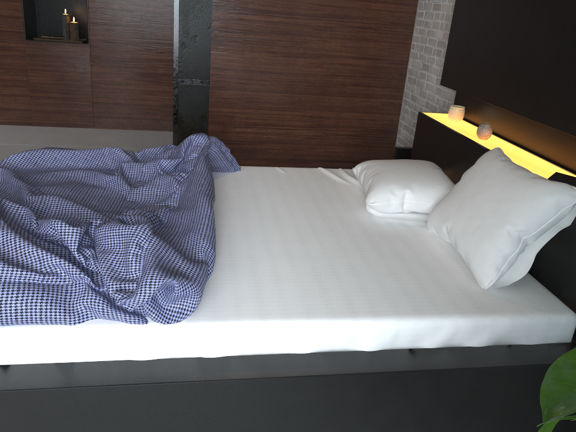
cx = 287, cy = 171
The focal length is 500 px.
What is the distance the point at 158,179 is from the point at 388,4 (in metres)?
2.40

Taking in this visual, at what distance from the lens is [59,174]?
218 cm

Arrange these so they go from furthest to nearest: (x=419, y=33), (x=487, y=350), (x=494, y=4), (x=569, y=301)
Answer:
(x=419, y=33)
(x=494, y=4)
(x=569, y=301)
(x=487, y=350)

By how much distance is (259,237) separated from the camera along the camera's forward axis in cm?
197

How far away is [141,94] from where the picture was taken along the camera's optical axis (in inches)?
189

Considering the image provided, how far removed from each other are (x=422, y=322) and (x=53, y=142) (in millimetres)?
3776

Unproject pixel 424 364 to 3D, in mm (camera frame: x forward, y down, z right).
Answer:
(1495, 579, 410)

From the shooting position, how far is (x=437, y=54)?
11.1 ft

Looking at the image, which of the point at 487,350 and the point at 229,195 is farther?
the point at 229,195

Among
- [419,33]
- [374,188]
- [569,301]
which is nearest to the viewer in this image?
[569,301]

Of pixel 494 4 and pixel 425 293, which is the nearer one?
pixel 425 293

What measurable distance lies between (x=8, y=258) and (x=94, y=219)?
382mm

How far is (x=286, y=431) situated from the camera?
146cm

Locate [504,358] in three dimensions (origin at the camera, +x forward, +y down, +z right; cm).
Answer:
(155, 58, 67)

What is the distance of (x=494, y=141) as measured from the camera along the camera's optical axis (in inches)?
95.0

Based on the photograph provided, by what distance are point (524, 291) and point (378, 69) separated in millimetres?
2409

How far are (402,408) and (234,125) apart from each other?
2636 millimetres

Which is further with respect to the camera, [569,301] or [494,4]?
[494,4]

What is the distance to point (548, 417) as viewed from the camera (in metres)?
0.90

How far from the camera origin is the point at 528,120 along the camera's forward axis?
2319 millimetres

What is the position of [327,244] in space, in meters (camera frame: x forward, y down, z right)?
(1.96, 0.29, 0.16)

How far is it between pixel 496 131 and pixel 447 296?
47.8 inches

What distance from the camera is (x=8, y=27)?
4424mm
